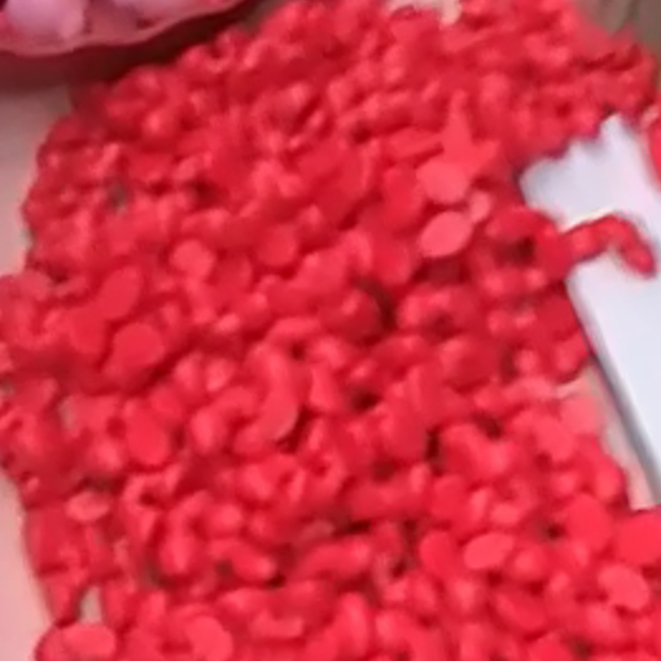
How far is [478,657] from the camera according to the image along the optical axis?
0.41 meters

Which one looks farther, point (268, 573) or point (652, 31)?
point (652, 31)

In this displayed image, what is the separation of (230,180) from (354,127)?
0.04 m

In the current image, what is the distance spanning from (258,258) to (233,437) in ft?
0.19

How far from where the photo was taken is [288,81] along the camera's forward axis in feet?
1.58

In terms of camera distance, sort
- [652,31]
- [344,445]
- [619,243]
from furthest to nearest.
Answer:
[652,31], [619,243], [344,445]

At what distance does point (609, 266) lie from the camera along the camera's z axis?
47.7 cm

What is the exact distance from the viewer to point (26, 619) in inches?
16.78

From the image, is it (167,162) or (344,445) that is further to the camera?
(167,162)

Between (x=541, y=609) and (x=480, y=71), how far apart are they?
0.596 feet

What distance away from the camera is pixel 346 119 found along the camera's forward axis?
0.46 meters

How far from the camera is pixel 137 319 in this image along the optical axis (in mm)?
446

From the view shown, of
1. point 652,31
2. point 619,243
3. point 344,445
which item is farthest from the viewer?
point 652,31

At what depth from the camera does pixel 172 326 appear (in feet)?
1.46

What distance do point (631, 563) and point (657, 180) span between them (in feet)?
0.48

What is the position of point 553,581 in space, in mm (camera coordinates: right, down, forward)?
(62, 69, 408)

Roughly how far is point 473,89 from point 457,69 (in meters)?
0.01

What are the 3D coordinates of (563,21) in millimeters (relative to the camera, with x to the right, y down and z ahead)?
(84, -111, 514)

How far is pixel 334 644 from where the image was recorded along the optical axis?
15.96 inches

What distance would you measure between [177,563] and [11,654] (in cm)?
5.5

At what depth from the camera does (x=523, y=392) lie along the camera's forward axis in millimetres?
450

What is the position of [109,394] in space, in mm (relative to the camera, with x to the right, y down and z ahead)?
(-67, 19, 442)

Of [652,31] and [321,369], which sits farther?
[652,31]
